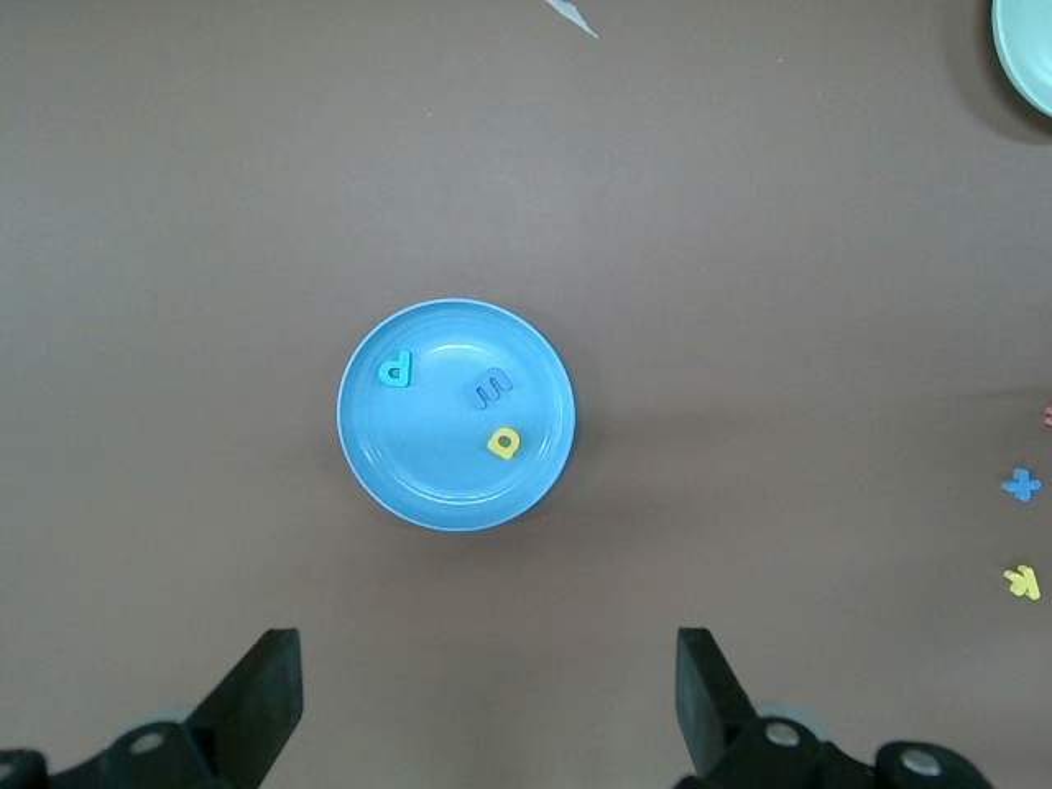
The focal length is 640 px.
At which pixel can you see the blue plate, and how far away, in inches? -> (446, 469), 21.9 inches
